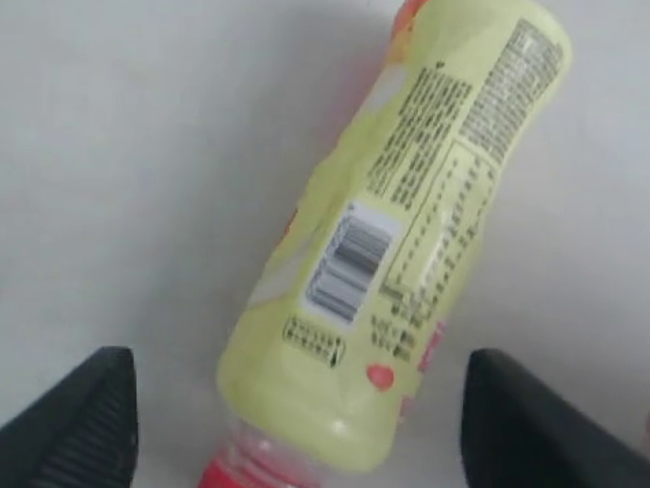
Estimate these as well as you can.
In this picture, how far from the camera is the surface at (549, 319)? Measure in meters. Digits only. Answer: 0.268
At what distance from the camera does the surface at (232, 6) appear? Measure in meters. Digits only. Answer: 0.291
distance camera the surface at (164, 222)
Measure in meters. Digits only. Answer: 0.280
The surface at (115, 172) — depth? Measure in meters. Digits only. Answer: 0.283
What distance separates the surface at (115, 172) from the surface at (567, 282)? Measure in meters. Digits only. Answer: 0.190
What's the z-distance of the surface at (619, 239) from the camera? Measure in meters. Digits only. Answer: 0.271
At what distance from the camera does the surface at (567, 282) appear? Measure in meters. Digits only. Answer: 0.269
